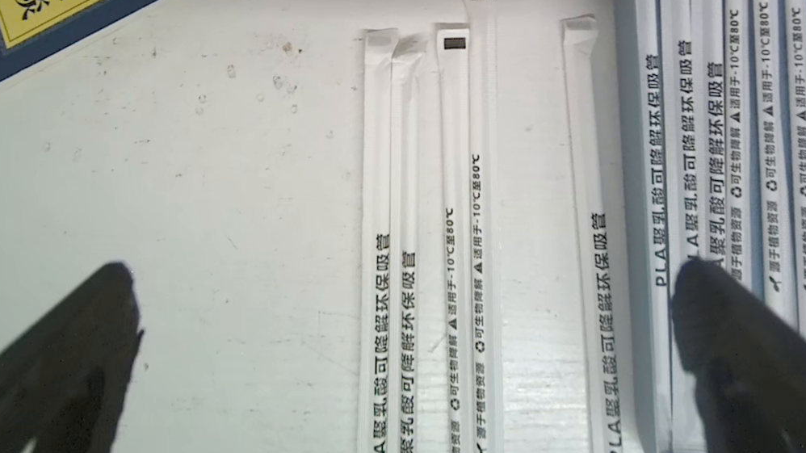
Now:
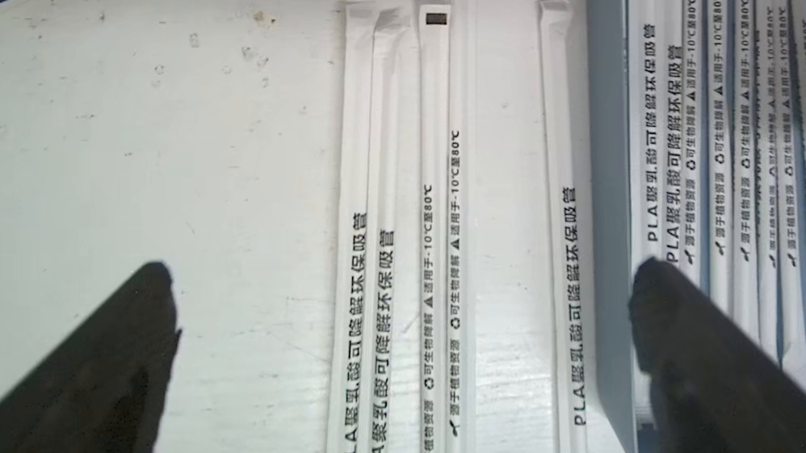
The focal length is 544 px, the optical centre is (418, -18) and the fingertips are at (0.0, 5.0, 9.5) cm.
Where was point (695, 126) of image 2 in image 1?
[741, 150]
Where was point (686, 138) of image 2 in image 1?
[731, 163]
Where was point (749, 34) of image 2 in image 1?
[803, 47]
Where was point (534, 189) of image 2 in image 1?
[562, 214]
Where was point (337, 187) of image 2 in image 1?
[361, 208]
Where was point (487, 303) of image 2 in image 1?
[514, 328]
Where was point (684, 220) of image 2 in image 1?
[730, 251]
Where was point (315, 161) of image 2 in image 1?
[341, 183]
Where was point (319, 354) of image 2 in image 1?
[349, 367]
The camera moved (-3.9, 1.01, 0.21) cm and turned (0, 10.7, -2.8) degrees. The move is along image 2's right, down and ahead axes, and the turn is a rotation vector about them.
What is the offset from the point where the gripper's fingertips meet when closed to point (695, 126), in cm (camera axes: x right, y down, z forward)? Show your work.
Match in image 1: (741, 150)
Lens distortion: small
Without the rotation = (741, 150) rotated by (0, -10.7, 2.8) degrees = (608, 148)
Shift in x = 608 - 695 = -87 px
Pixels from centre = 608 - 418 = 190 px
Depth = (focal length * move right - pixels from centre * move ahead) / shift = (544 * (-3.9) - 190 * 0.21) / (-87) = (-2121.6 - 39.9) / (-87) = -2161.5 / (-87) = 24.8 cm
Right of the camera ~ 12.7 cm
Down from the camera ~ 6.1 cm
From the fingertips = (right, down, depth) - fingertips = (12.7, 6.1, 24.8) - (0.0, 5.0, 9.5) = (12.7, 1.1, 15.3) cm
Between the fingers? no
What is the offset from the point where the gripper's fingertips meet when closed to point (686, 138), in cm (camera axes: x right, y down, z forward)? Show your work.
Match in image 1: (731, 163)
Lens distortion: small
Without the rotation = (731, 163) rotated by (0, -10.7, 2.8) degrees = (599, 160)
Shift in x = 599 - 686 = -87 px
Pixels from centre = 599 - 418 = 181 px
Depth = (focal length * move right - pixels from centre * move ahead) / shift = (544 * (-3.9) - 181 * 0.21) / (-87) = (-2121.6 - 38.01) / (-87) = -2159.61 / (-87) = 24.8 cm
Right of the camera ~ 12.2 cm
Down from the camera ~ 6.6 cm
From the fingertips = (right, down, depth) - fingertips = (12.2, 6.6, 24.8) - (0.0, 5.0, 9.5) = (12.2, 1.6, 15.3) cm
Between the fingers? no
